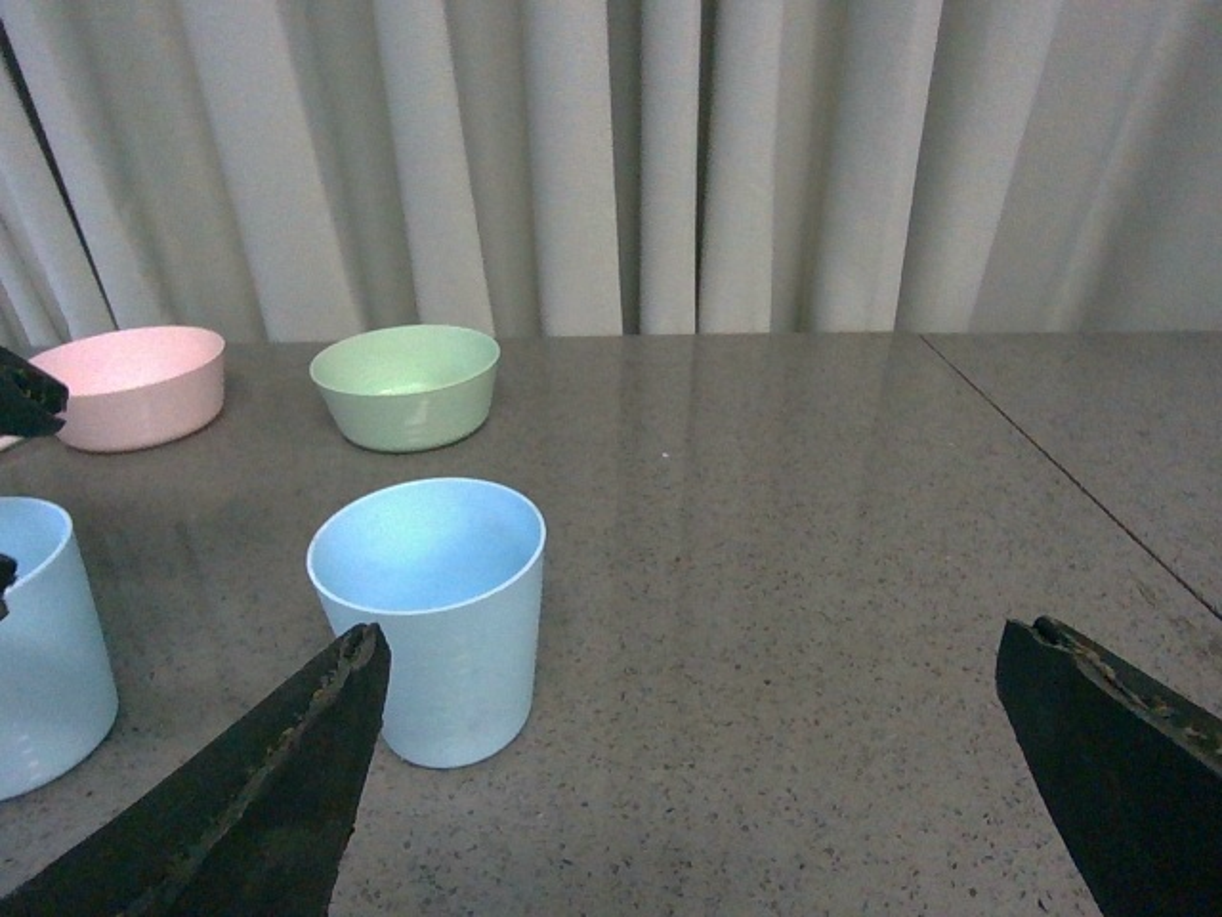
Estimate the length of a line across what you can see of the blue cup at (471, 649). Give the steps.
Real size ≈ 10.0 cm
Endpoints: (399, 486), (511, 739)
Apparent size = √((511 - 399)² + (739 - 486)²) = 277 px
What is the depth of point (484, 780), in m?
0.27
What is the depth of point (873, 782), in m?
0.26
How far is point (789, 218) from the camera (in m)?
0.62
